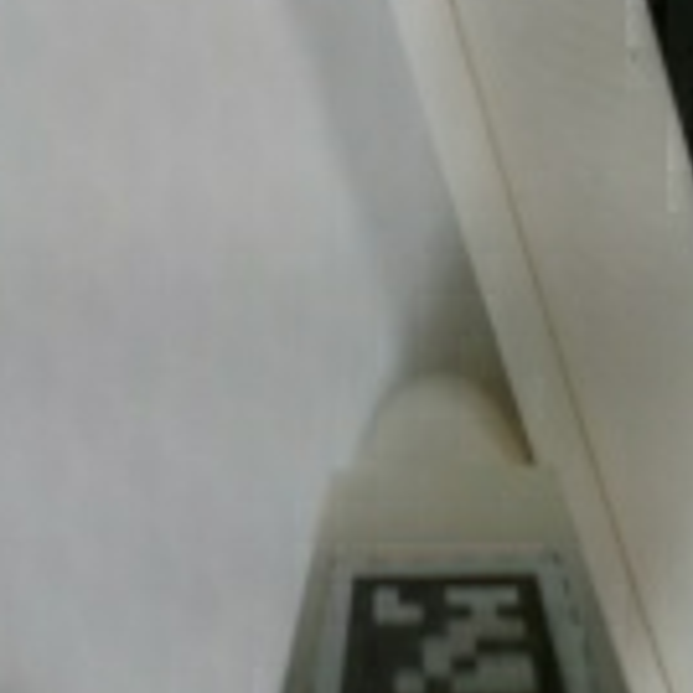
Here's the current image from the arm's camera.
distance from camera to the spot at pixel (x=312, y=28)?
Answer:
roughly 13 cm
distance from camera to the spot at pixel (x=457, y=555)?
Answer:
roughly 8 cm
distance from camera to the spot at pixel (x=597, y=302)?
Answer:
roughly 11 cm
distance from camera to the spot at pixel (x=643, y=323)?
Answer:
roughly 11 cm
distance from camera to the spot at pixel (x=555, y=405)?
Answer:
roughly 11 cm
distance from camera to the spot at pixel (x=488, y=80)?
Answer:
roughly 11 cm
